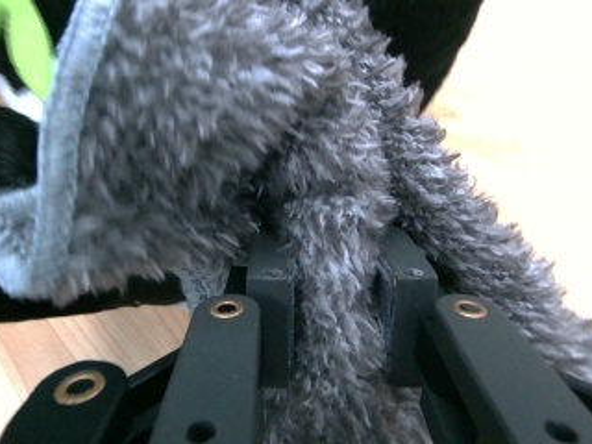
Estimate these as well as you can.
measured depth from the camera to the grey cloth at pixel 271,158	9 cm
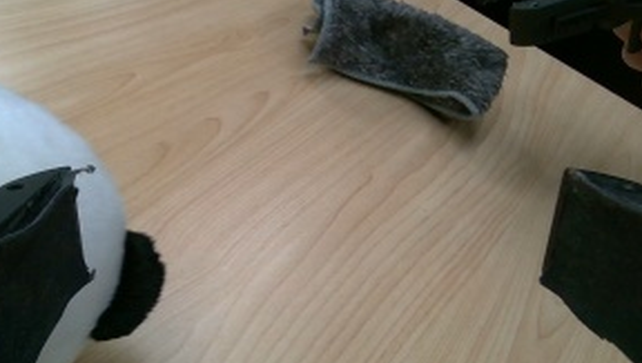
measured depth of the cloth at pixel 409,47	37 cm
